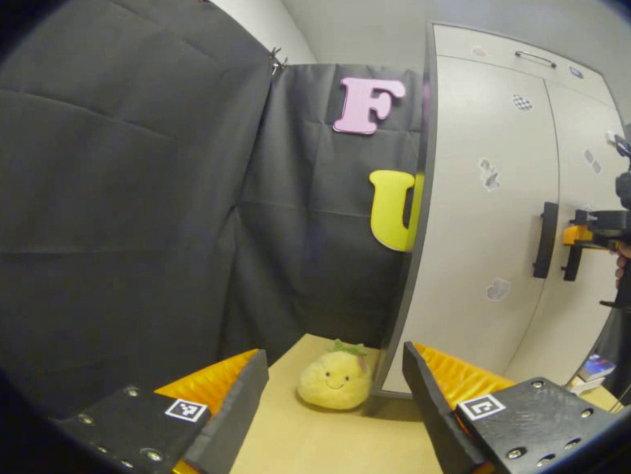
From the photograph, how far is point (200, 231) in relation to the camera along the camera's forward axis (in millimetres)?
830

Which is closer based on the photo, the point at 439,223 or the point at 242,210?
the point at 439,223

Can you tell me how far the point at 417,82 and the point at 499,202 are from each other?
88.5cm

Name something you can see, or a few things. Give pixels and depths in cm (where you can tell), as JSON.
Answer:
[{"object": "yellow plush", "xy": [335, 379], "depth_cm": 56.0}, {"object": "table", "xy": [317, 462]}]

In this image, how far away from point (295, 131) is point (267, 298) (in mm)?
808

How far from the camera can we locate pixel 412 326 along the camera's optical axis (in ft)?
1.461

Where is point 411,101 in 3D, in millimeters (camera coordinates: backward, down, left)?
(-906, -650, -400)

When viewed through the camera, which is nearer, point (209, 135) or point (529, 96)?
point (529, 96)

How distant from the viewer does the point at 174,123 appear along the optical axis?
0.630m

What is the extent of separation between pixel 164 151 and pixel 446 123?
2.377 feet

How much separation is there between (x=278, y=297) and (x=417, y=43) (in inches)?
99.49

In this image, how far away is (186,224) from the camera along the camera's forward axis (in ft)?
2.522

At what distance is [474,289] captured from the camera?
0.404 m

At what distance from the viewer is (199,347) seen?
2.781 ft

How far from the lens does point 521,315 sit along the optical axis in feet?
1.227

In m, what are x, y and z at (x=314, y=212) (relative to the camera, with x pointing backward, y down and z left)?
(-1.008, -0.107, 0.004)

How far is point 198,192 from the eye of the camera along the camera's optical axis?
0.799 m
